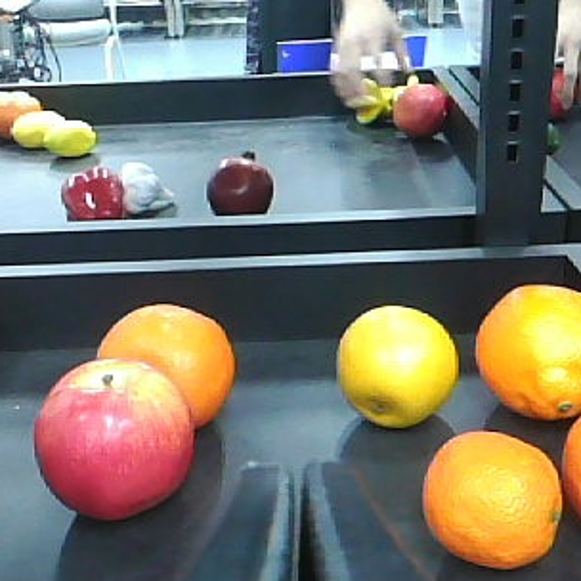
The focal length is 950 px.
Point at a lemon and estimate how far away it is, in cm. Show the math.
Location: (398, 364)
Edge pixels: (397, 306), (397, 427)
Apparent span = 427 − 306 = 121 px
True span ≈ 8.2 cm
Depth = focal length × true span / apparent span = 950 × 8.2 / 121 = 64.4 cm
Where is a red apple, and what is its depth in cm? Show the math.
Location: (419, 111)
Edge pixels: (420, 83), (420, 136)
Apparent span = 136 − 83 = 53 px
True span ≈ 7.5 cm
Depth = focal length × true span / apparent span = 950 × 7.5 / 53 = 134.4 cm
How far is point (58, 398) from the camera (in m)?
0.563
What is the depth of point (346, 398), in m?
0.664
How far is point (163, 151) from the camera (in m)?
1.385
